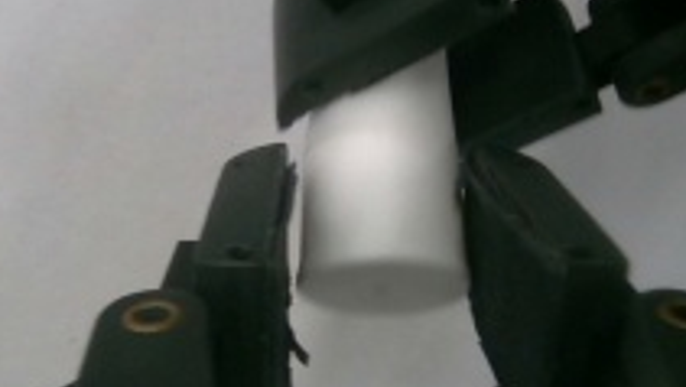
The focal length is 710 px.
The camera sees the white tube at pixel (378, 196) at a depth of 0.084 meters.
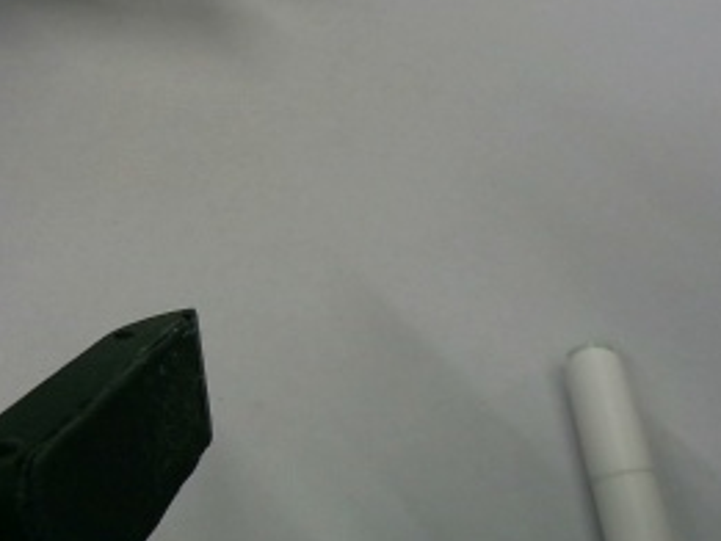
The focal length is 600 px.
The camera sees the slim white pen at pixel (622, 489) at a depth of 0.107 meters.
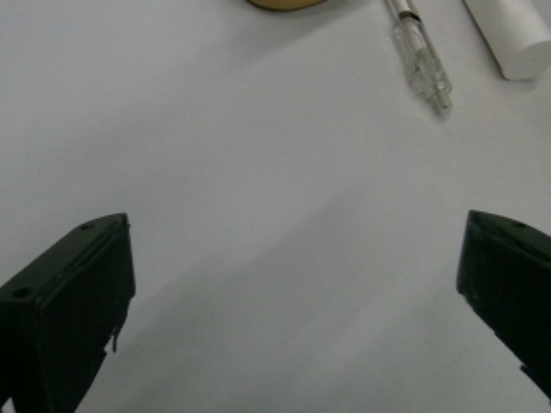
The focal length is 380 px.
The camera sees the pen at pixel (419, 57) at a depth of 0.190 meters.
